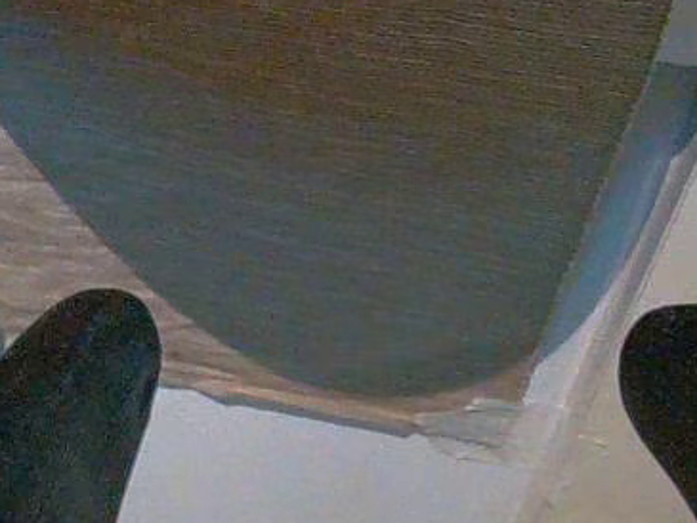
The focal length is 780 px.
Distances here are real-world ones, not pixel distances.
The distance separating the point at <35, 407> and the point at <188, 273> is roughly 16 centimetres.
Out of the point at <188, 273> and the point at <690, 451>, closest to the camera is the point at <690, 451>.
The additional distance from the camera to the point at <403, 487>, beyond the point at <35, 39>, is 12 centimetres.
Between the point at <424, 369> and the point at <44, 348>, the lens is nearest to the point at <44, 348>.
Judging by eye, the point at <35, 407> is 7 centimetres from the camera.
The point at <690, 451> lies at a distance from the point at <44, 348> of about 7 centimetres.
